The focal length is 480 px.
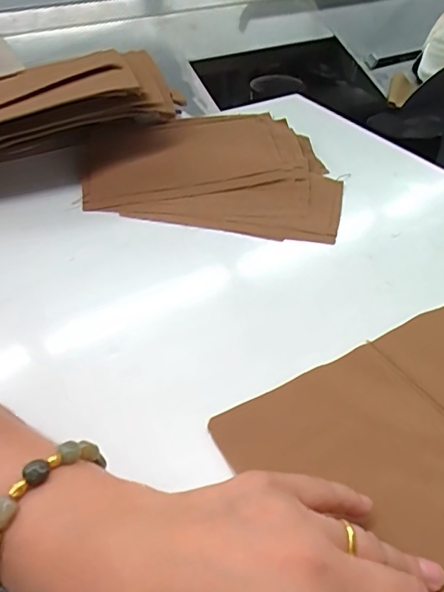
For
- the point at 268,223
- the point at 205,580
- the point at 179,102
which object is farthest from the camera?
the point at 179,102

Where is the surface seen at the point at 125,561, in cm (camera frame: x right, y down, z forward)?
(-3.6, 9.8, 17.7)

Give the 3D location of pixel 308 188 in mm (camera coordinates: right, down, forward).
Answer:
(87, -109, 481)

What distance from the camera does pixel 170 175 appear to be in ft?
1.61

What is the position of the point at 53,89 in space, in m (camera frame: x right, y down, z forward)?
(-0.164, -0.201, 0.463)

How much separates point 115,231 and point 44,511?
1.015ft

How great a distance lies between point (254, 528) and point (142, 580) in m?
0.04

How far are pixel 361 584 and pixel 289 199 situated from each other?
0.36m

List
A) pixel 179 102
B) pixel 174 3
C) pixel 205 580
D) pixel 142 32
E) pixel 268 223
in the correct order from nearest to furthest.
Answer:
1. pixel 205 580
2. pixel 268 223
3. pixel 179 102
4. pixel 174 3
5. pixel 142 32

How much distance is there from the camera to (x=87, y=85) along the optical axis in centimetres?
46.7

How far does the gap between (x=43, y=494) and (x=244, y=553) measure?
0.280 ft

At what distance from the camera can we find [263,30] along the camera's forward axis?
1000 mm

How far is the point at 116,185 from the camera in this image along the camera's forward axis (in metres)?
0.48

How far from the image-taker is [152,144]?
0.52 metres

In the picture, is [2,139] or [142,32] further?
[142,32]

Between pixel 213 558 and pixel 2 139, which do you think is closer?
pixel 213 558

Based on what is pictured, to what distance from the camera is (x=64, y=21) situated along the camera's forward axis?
838mm

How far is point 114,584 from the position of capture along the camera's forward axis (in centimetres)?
17.3

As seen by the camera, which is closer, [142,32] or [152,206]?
[152,206]

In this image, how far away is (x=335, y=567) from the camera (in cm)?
17.6

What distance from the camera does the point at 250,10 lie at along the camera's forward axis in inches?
38.80

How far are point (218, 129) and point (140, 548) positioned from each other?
45.2cm

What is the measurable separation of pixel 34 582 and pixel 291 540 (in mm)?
99
